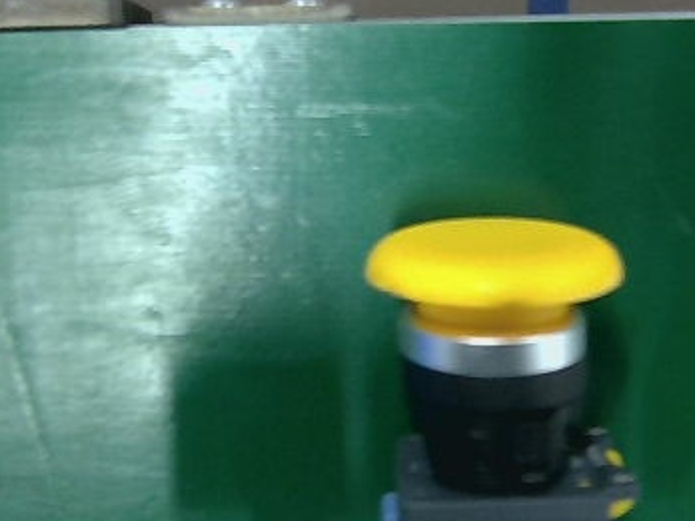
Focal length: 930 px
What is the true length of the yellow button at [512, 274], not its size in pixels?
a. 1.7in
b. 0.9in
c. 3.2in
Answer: a
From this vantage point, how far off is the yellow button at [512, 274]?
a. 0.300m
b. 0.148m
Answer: b
